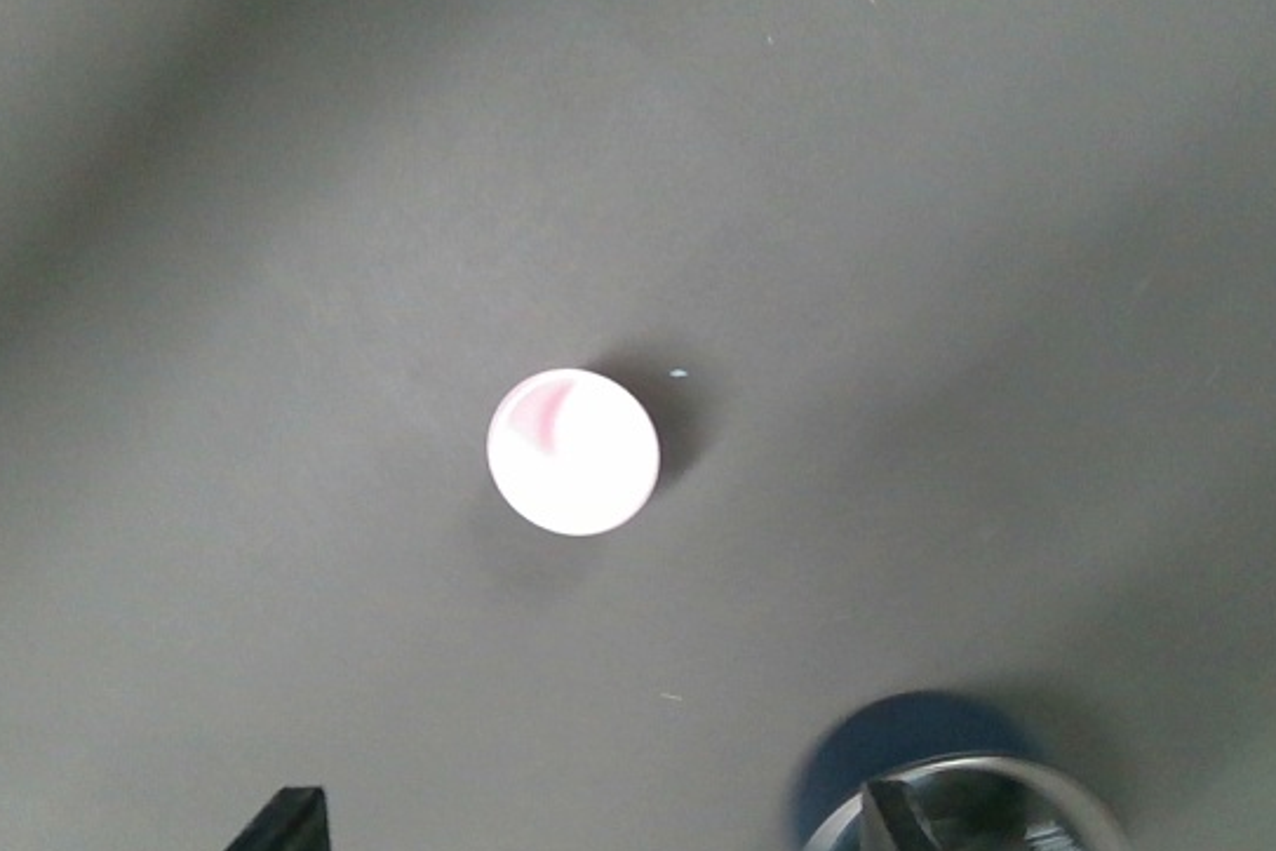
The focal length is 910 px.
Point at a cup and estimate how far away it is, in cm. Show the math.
Position in the image: (572, 454)
Edges: (487, 452), (659, 452)
Size in the image = 659 − 487 = 172 px
Physical size ≈ 8.0 cm
Distance = focal length × physical size ÷ size in the image = 910 × 8.0 ÷ 172 = 42.3 cm
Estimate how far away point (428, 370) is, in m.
0.490
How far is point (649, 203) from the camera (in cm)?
47.0
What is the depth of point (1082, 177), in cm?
46.7
